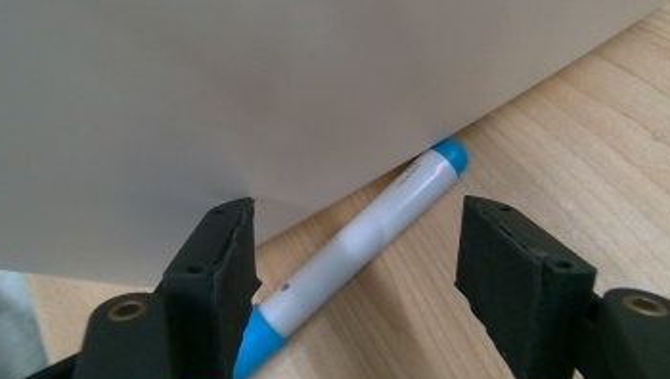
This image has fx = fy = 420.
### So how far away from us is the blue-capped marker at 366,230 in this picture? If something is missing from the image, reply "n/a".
14.1 centimeters

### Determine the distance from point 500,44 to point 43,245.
11.8 centimeters

